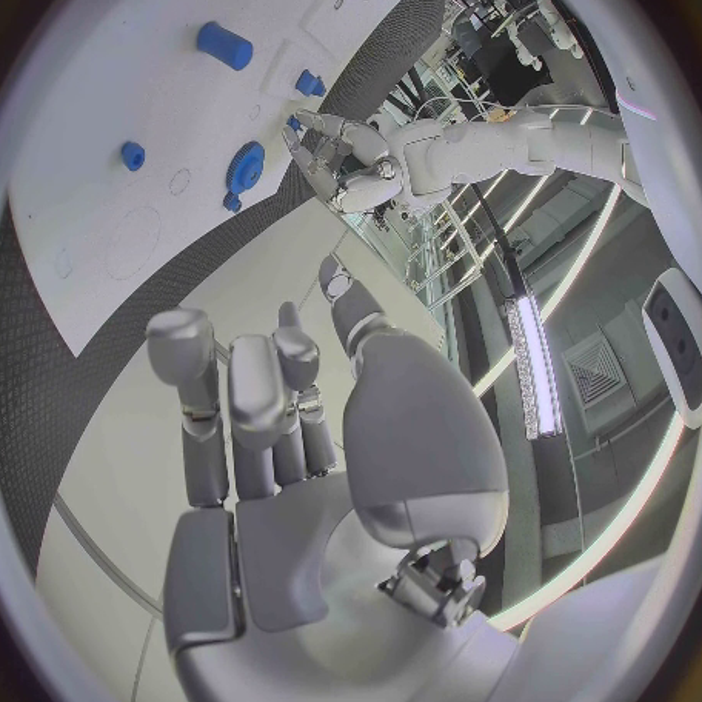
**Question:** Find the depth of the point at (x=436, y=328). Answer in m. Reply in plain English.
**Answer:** Relative to the camera, the point at (x=436, y=328) sits at a depth of 1.325 meters.

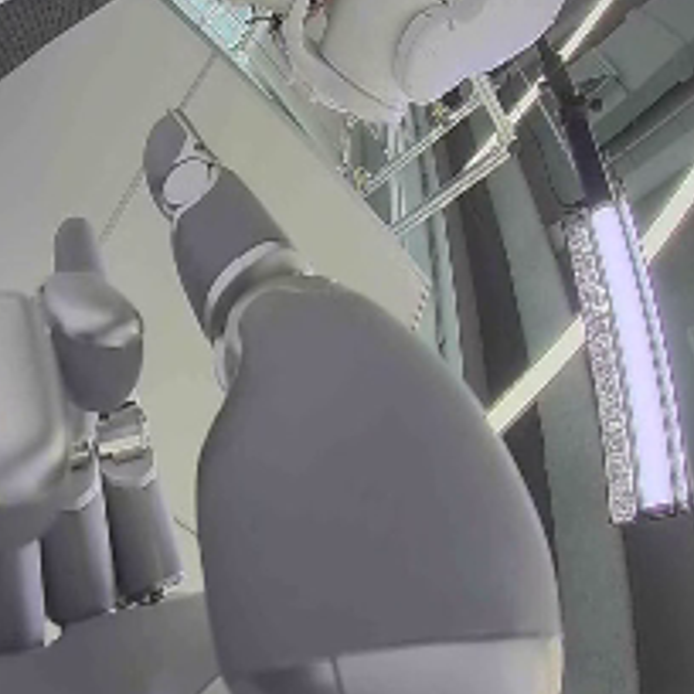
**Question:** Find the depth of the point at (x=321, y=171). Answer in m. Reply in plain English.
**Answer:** Relative to the camera, the point at (x=321, y=171) sits at a depth of 1.197 meters.

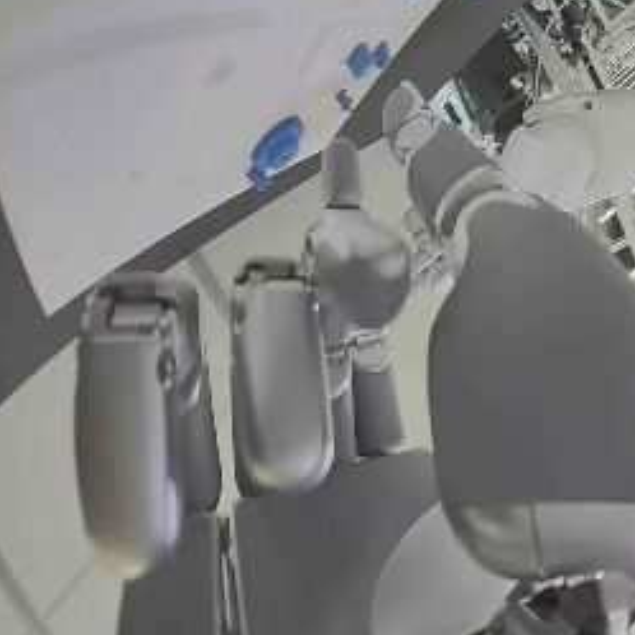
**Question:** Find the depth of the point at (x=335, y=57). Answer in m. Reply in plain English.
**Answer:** Relative to the camera, the point at (x=335, y=57) sits at a depth of 0.271 meters.

